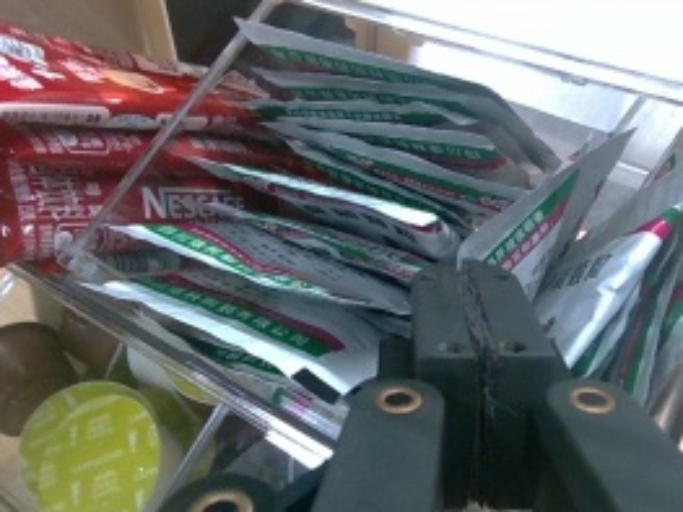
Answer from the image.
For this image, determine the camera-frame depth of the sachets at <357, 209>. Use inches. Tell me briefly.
5.1 inches.

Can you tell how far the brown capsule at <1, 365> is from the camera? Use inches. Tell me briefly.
Somewhere near 10.4 inches.

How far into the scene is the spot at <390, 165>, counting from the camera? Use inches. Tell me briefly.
Depth: 5.8 inches.

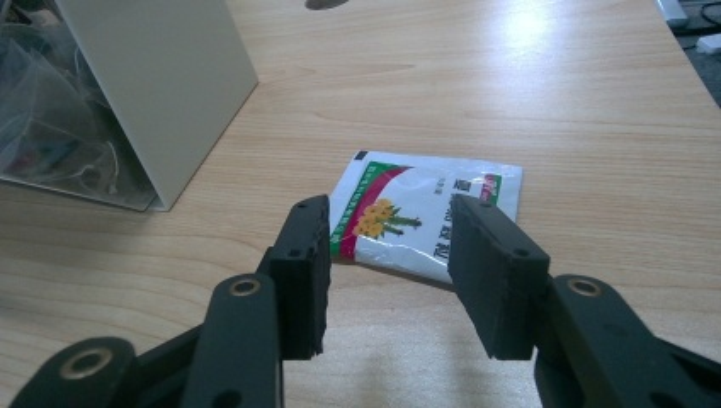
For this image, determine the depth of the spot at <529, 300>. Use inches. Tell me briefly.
2.8 inches.

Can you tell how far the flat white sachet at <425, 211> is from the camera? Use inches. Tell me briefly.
Somewhere near 6.3 inches.

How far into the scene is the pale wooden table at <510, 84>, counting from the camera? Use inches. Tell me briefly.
Depth: 8.6 inches.

